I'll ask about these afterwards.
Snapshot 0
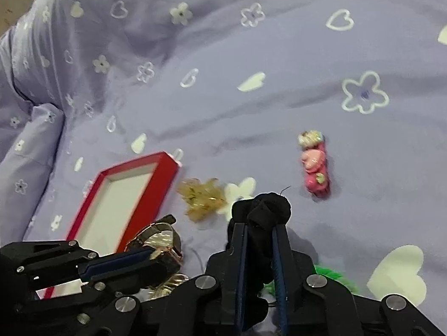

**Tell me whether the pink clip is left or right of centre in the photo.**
right

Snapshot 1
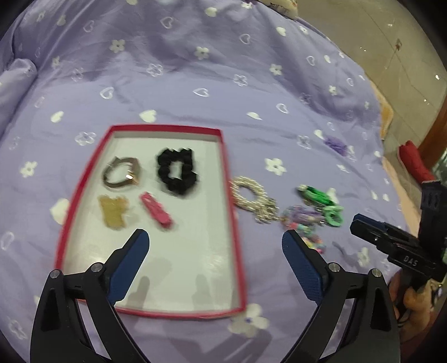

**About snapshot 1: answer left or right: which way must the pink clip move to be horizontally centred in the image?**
right

